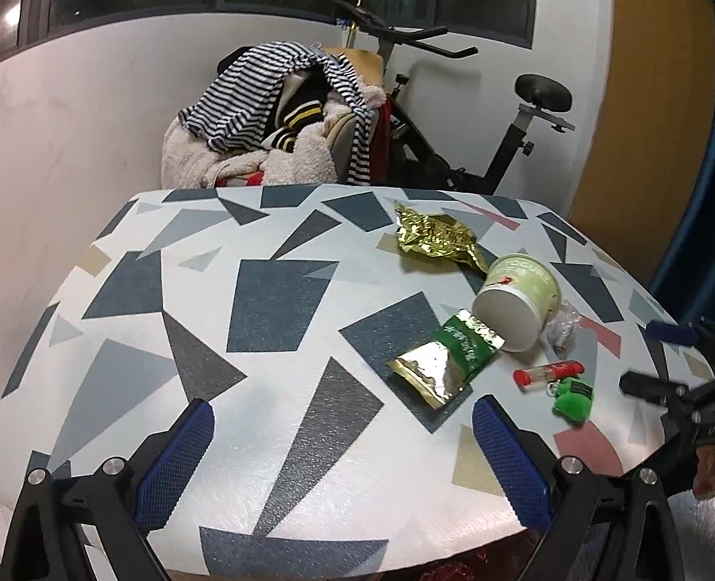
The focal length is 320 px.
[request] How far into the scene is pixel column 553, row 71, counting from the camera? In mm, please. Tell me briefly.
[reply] Pixel column 553, row 71 lies at roughly 857 millimetres from the camera.
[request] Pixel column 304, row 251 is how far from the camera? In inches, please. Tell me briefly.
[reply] From where the picture was taken, pixel column 304, row 251 is about 15.7 inches away.
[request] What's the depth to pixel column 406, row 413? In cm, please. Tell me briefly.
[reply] The distance between the lens and pixel column 406, row 413 is 23.2 centimetres.
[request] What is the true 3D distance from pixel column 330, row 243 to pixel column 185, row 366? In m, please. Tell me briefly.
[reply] As the crow flies, pixel column 330, row 243 to pixel column 185, row 366 is 0.243 metres.
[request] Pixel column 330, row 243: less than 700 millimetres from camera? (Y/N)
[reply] Y
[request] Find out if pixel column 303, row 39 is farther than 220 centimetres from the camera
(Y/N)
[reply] N
